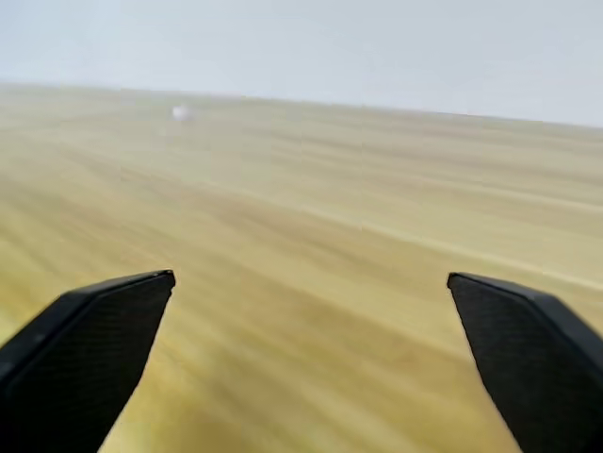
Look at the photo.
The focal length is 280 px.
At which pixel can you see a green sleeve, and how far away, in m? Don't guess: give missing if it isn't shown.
missing
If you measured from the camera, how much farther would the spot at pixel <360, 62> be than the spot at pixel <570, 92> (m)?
~0.107m
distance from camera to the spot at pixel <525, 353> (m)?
~0.063m
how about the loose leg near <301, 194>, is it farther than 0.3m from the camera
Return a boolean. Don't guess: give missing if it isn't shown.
missing
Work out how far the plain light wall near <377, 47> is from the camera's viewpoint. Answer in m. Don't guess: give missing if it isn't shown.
~0.478m
